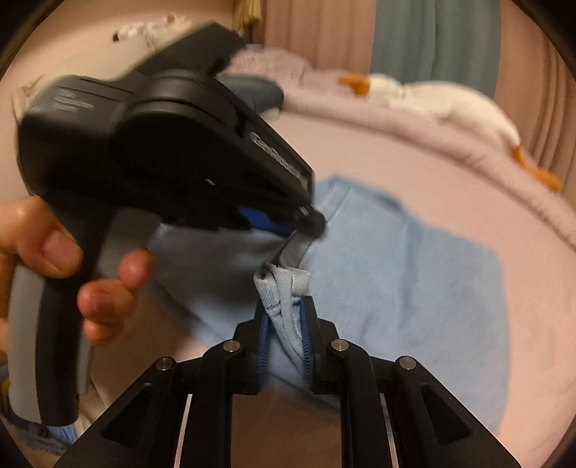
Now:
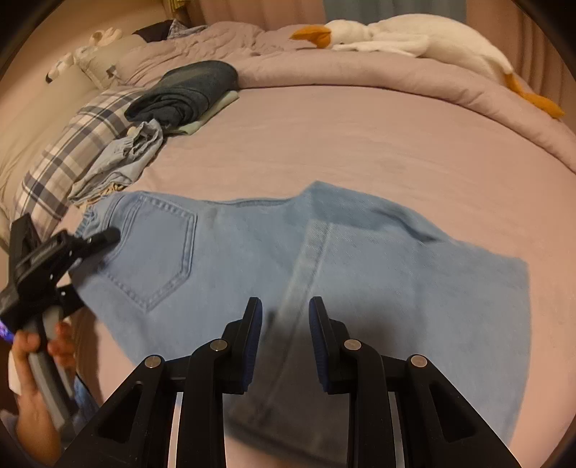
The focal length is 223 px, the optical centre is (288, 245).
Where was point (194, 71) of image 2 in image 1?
[249, 81]
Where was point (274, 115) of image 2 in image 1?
[306, 136]
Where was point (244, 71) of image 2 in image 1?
[289, 96]
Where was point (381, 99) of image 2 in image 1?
[397, 146]
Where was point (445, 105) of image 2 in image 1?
[451, 161]
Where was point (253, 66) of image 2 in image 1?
[298, 94]
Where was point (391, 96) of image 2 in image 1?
[407, 146]
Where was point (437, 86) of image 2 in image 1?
[448, 144]
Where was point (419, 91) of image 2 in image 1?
[432, 147]
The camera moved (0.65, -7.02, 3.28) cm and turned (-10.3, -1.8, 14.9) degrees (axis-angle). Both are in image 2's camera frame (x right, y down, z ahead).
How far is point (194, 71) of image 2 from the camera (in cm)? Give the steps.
Same point in image 1: (249, 81)
Lens distortion: too large to triangulate
Depth by eye: about 34.5 cm
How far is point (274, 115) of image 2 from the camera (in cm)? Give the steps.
Same point in image 1: (306, 136)
Lens distortion: too large to triangulate
Depth by eye: about 33.1 cm
